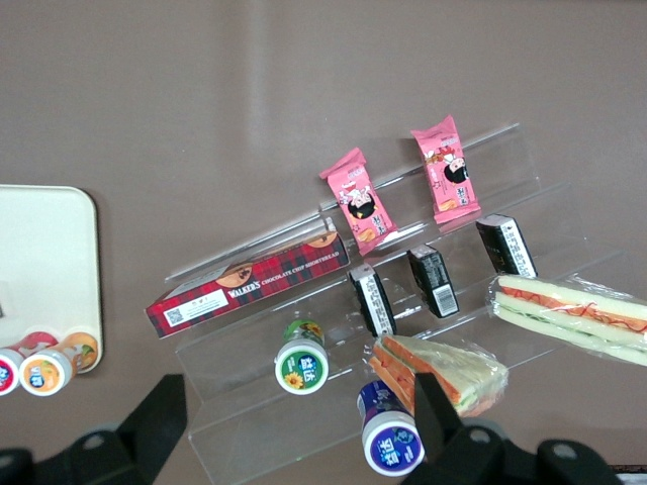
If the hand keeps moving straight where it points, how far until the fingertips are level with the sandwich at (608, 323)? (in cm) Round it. Around 19 cm
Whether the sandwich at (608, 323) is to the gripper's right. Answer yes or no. Yes
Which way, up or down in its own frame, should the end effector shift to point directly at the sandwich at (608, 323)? Down
